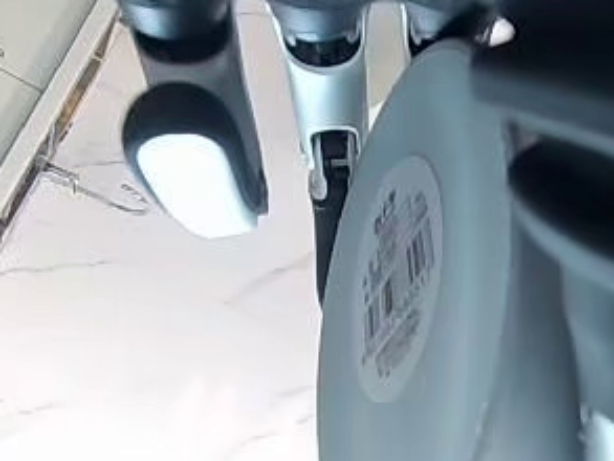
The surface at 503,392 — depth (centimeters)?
About 6.9 centimeters.
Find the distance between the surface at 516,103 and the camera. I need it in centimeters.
The depth is 5.8 centimeters.
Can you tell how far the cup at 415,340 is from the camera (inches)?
The depth is 3.4 inches.
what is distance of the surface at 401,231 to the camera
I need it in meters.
It's about 0.097 meters away.
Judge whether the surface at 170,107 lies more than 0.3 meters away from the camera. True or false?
False
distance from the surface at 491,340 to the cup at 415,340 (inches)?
It's about 0.7 inches.
